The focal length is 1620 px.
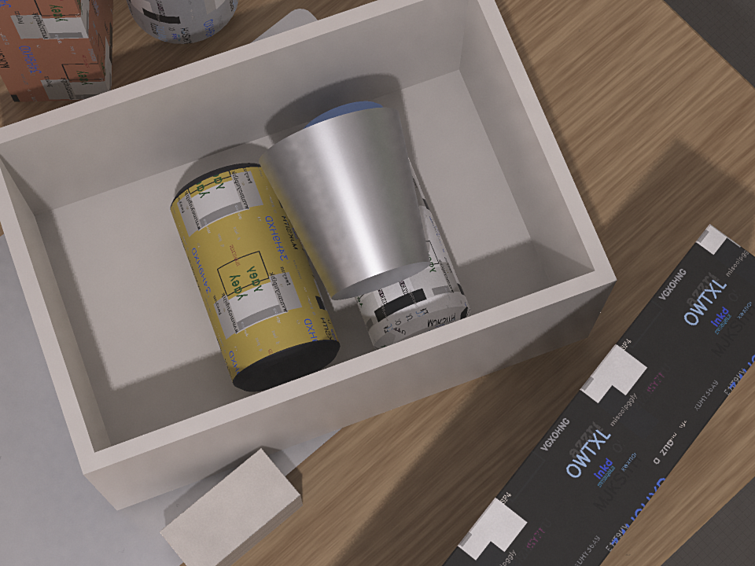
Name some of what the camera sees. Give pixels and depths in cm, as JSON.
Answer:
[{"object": "cup", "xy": [351, 200], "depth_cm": 87.2}, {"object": "block", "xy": [233, 514], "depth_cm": 91.6}]

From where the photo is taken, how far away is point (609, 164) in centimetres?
102.0

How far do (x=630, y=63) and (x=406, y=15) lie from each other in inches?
7.18

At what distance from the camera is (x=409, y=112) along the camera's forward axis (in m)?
1.026

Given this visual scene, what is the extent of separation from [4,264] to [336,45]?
24.9 centimetres

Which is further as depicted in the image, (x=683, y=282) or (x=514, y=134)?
(x=514, y=134)

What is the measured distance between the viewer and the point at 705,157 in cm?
102.2

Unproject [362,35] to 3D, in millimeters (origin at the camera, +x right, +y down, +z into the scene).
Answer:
(-8, -142, 934)

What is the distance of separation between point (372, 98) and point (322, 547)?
0.930 feet

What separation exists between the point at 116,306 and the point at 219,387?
0.081m

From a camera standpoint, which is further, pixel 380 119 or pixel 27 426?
pixel 27 426

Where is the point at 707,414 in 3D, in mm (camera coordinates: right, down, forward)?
(155, 62, 765)

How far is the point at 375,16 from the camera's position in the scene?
91.7 cm

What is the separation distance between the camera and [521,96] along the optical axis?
90.3 centimetres

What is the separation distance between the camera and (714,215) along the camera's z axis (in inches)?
39.80

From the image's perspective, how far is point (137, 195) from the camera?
39.70 inches

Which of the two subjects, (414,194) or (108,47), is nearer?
(414,194)

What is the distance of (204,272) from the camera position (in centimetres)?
94.0
